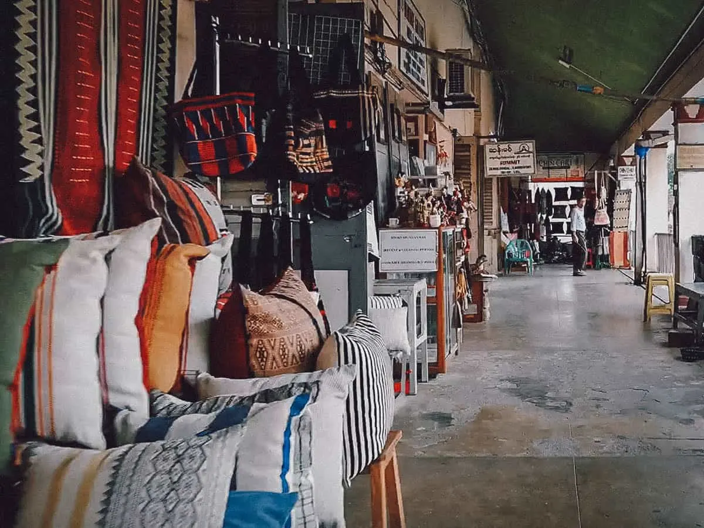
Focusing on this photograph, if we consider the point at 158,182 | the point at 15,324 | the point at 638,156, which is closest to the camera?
the point at 15,324

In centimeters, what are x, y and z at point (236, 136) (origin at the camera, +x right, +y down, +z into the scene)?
(-38, -42, 248)

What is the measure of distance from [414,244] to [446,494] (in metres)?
2.24

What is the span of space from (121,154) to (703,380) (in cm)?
429

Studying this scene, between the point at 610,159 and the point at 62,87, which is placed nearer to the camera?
the point at 62,87

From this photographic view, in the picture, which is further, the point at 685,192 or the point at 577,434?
the point at 685,192

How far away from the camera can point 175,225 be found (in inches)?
81.3

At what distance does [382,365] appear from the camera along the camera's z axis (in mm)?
2096

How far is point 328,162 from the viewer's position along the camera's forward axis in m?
3.06

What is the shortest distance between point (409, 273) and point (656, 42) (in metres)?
4.89

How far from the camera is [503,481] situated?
3.16 meters

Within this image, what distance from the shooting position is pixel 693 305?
7211 millimetres

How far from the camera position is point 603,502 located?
9.48 feet

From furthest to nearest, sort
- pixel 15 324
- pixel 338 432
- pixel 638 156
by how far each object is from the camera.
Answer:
1. pixel 638 156
2. pixel 338 432
3. pixel 15 324

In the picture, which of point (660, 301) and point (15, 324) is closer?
point (15, 324)

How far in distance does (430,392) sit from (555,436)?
1182 millimetres

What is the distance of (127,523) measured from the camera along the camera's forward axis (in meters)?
1.18

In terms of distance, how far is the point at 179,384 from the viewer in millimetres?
1798

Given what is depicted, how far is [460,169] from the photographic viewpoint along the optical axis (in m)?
11.0

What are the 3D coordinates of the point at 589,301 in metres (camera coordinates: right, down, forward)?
(3.06, 0.49, 9.76)

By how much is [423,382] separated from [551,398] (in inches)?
35.0

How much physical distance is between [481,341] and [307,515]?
5462 millimetres

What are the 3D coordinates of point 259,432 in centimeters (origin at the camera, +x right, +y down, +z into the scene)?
(-17, 31, 140)
